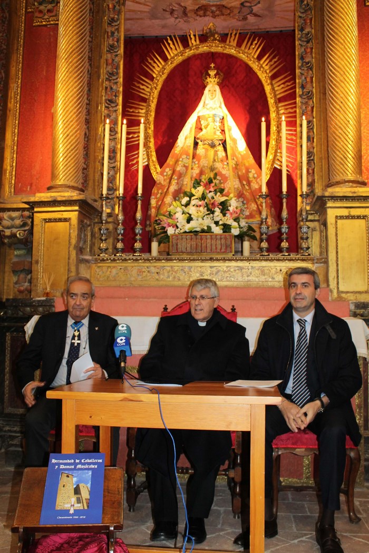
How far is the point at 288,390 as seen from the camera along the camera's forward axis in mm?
2955

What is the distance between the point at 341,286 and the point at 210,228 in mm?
1147

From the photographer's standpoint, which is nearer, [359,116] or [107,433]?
[107,433]

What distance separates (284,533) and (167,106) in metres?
4.91

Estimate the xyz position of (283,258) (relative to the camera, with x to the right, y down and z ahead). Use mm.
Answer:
(789, -145, 4215)

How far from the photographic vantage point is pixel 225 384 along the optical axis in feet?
7.84

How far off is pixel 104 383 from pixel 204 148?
3.66 meters

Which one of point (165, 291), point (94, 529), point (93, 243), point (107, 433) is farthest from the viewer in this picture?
point (93, 243)

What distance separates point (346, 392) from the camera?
9.00 ft

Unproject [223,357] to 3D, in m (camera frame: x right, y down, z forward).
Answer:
(0.22, 0.46, 2.96)

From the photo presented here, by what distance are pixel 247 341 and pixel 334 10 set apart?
3386mm

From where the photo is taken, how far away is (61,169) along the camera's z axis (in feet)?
15.5

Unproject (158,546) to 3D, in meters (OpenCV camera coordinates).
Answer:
(-0.12, 1.26, 2.45)

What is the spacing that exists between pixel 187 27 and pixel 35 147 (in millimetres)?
2427

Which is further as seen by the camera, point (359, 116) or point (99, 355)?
point (359, 116)

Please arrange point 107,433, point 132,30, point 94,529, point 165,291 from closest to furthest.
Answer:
point 94,529, point 107,433, point 165,291, point 132,30

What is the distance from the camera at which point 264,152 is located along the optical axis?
174 inches

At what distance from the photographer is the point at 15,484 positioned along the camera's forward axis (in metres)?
3.41

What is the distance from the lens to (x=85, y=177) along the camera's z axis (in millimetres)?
5141

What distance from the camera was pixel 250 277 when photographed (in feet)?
13.8

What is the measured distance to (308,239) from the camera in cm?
470

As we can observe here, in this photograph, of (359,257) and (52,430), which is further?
(359,257)

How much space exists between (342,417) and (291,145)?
4.02 meters
